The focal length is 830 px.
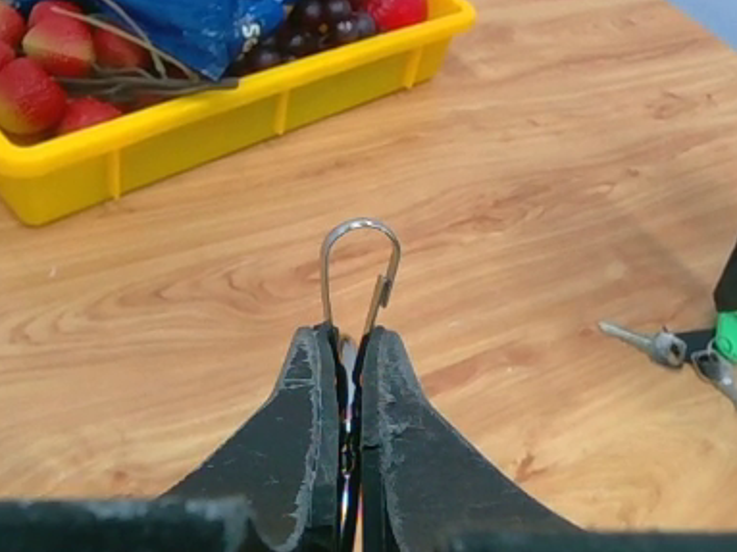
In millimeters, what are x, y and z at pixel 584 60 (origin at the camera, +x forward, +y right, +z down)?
(730, 190, -191)

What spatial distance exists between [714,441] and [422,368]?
166mm

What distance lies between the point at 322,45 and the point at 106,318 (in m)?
0.243

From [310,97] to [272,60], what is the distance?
0.039 metres

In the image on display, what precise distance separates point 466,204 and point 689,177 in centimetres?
19.9

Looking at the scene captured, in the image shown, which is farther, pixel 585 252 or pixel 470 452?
pixel 585 252

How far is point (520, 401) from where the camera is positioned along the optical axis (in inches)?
17.71

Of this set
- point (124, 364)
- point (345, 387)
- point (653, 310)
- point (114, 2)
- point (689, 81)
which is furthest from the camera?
point (689, 81)

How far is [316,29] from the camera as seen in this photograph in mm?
562

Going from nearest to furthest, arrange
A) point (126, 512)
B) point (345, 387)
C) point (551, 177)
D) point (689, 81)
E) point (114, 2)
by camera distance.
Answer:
point (126, 512) → point (345, 387) → point (114, 2) → point (551, 177) → point (689, 81)

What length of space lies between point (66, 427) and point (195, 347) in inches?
3.01

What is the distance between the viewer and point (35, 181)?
0.431 meters

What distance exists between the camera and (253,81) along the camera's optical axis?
0.493 metres

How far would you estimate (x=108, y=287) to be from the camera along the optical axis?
0.443 metres

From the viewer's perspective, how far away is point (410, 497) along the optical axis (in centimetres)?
7.8

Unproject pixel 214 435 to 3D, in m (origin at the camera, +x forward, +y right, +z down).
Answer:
(0.396, -0.073, 0.076)

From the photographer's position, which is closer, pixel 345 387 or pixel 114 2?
pixel 345 387

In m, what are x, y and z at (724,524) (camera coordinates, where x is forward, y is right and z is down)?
(0.422, 0.179, 0.125)

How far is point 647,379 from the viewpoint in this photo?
48.0 centimetres

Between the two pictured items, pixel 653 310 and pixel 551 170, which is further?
pixel 551 170

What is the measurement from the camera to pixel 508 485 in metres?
0.084

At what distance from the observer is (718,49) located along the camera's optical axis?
80.4 centimetres
